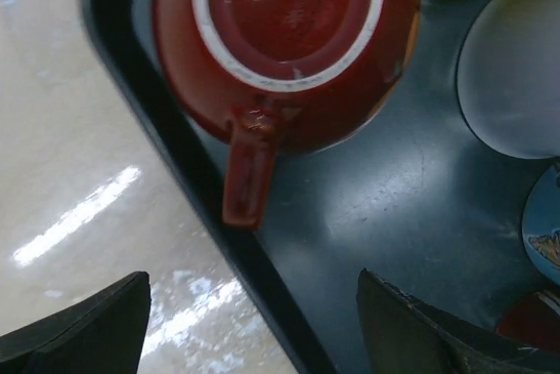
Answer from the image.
Which way the mug near 280,66 moves to reach the black tray near 408,201, left or right in the image: right.
Sliding the mug near 280,66 over to the black tray near 408,201 would move it in the image in this vertical direction: down.
With the black tray near 408,201 as reference, camera depth of the mug near 280,66: closer.
